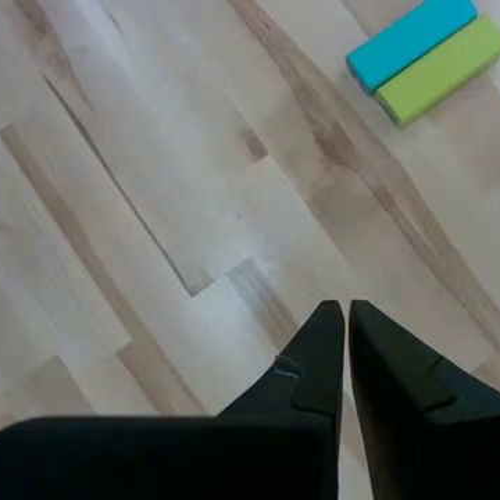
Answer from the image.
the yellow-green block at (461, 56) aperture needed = 24mm
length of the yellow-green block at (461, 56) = 78mm
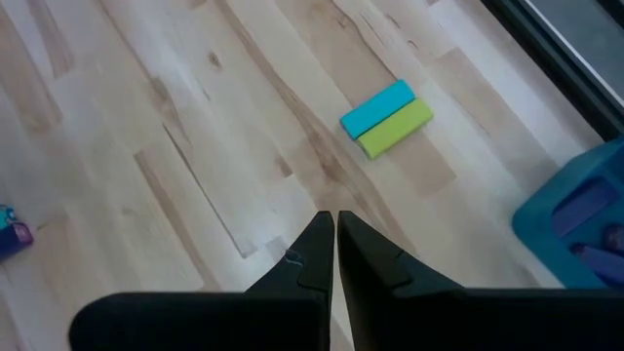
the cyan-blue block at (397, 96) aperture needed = 24mm
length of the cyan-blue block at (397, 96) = 77mm
